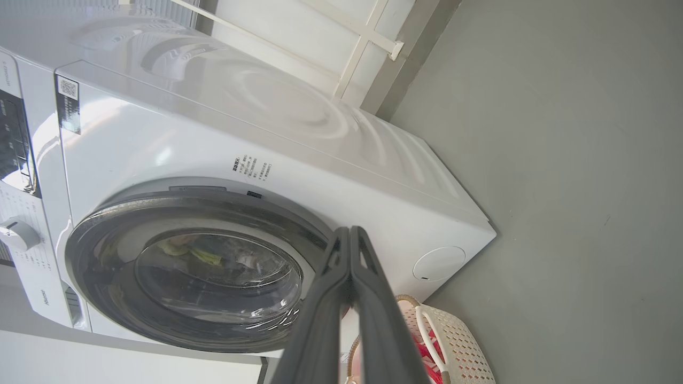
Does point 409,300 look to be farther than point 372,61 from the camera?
No

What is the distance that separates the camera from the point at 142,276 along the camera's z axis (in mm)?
440

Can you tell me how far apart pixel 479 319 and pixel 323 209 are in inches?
13.53

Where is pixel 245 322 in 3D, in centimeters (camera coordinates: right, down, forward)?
(-20.1, 27.5, 54.1)

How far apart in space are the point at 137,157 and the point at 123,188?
55 millimetres

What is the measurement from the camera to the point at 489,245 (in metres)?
0.480

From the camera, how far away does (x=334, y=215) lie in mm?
384

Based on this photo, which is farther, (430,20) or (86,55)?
(430,20)

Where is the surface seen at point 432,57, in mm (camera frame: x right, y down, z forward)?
(312, -459, 882)

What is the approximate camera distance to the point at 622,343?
27.4cm

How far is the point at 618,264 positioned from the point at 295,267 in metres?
0.430

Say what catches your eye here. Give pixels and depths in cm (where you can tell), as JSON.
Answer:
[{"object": "machine", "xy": [266, 128], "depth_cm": 36.3}, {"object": "knob", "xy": [18, 234]}]

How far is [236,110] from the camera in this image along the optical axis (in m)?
0.361

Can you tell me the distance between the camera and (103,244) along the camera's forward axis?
0.345 meters

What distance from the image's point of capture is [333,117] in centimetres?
52.9

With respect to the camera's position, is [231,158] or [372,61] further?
[372,61]

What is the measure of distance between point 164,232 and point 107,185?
9.2 cm

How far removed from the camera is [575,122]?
40.2 centimetres
